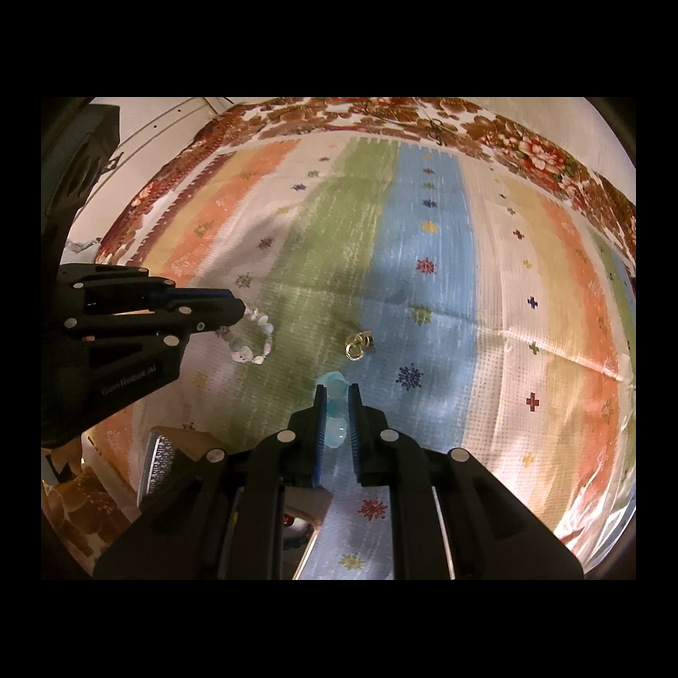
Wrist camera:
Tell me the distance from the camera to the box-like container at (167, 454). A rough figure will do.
13 cm
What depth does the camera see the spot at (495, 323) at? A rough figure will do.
19 cm
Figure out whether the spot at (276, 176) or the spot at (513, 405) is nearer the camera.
the spot at (513, 405)
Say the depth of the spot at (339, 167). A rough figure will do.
30 cm
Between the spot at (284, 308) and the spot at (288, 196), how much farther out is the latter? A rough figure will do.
6 cm
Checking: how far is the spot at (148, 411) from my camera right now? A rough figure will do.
19 cm
